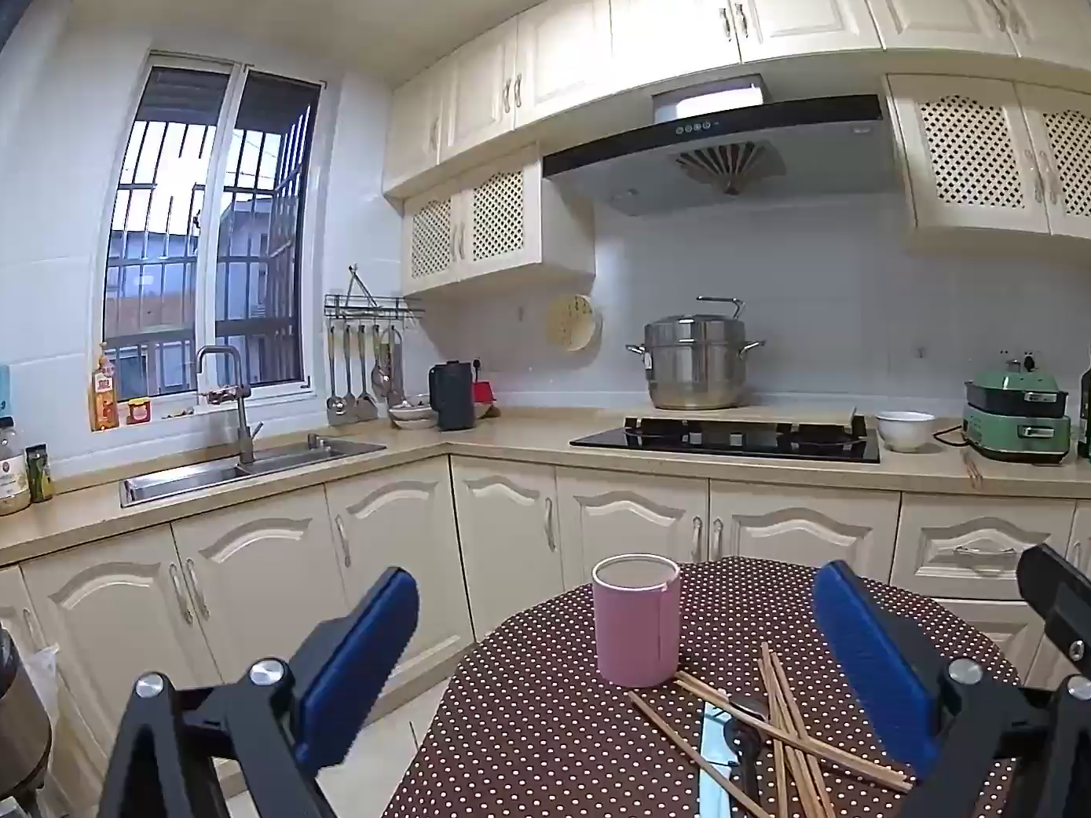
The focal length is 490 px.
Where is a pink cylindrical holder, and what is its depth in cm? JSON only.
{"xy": [638, 620], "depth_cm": 39.9}
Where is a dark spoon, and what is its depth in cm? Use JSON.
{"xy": [748, 764], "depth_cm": 29.4}
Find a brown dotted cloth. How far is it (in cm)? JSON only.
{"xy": [547, 756], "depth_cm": 31.7}
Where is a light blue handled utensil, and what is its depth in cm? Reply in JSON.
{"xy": [716, 795], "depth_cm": 26.1}
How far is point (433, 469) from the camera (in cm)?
135.2
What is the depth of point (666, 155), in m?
1.102
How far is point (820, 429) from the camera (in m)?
1.096
